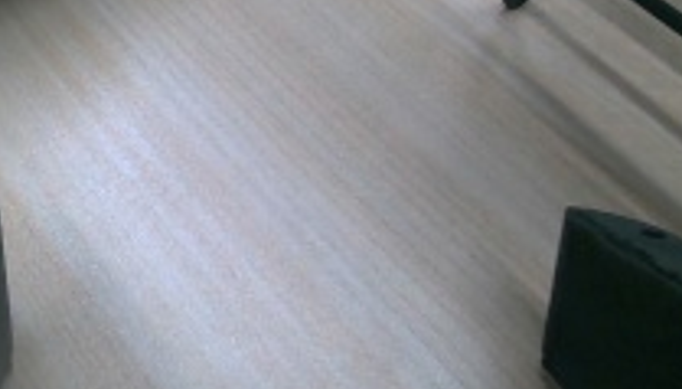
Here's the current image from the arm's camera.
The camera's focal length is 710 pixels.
the spot at x=628, y=371 depth (from camera) (mm):
83
straight-line distance the spot at x=494, y=272 to the spot at x=628, y=371 (mm):
33
the spot at x=135, y=122 observed depth (mm):
119
Distance (the spot at x=595, y=142, the spot at x=370, y=223) (mm):
43
farther object (the spot at x=595, y=142 | the spot at x=174, y=348):
spot at x=595, y=142
the spot at x=174, y=348 ↔ the spot at x=559, y=165 distance (mm):
70
